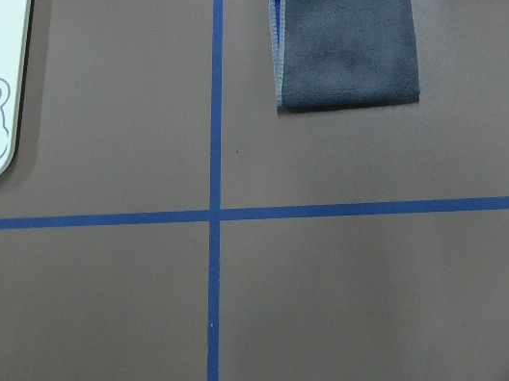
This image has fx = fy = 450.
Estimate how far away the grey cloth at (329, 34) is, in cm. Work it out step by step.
True size ≈ 12.6 cm
Edges: (272, 39), (412, 27)
Size in the image = sqrt((412 - 272)^2 + (39 - 27)^2) = 141 px
Distance = focal length * true size / size in the image = 450 * 12.6 / 141 = 40.2 cm
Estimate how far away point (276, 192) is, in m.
0.39
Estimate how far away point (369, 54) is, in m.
0.39
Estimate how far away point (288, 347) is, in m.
0.37
